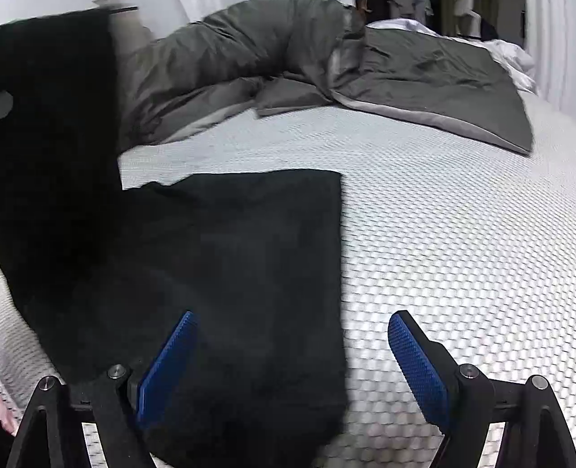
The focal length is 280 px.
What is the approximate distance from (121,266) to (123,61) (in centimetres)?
68.8

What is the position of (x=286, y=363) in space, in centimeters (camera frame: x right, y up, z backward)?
(0.0, -8.2, -16.1)

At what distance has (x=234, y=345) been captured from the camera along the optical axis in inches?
6.79

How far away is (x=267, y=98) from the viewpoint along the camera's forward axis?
0.628m

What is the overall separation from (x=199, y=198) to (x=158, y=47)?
2.032 ft

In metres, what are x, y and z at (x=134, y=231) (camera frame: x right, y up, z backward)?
(-0.169, 0.002, -0.273)

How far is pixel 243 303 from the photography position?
7.68 inches

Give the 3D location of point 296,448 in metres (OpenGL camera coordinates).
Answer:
(0.005, -0.120, -0.120)

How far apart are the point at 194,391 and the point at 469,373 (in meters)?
0.155

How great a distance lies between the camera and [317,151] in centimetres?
40.8

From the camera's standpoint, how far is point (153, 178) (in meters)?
0.459

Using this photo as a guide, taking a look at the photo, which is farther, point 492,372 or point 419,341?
point 492,372

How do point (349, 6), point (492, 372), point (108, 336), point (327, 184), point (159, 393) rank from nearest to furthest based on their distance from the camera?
1. point (159, 393)
2. point (492, 372)
3. point (108, 336)
4. point (327, 184)
5. point (349, 6)

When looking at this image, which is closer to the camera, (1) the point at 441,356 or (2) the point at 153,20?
(1) the point at 441,356

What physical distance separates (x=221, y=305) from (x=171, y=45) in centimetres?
75.0

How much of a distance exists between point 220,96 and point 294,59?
22.2 centimetres

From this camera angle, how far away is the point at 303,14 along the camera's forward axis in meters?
0.559

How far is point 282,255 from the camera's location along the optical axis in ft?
0.726

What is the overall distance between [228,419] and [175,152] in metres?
0.538

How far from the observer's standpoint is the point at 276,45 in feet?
2.063

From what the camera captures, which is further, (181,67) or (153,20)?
(153,20)

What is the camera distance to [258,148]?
46.4 centimetres

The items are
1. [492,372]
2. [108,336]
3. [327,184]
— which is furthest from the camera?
[327,184]
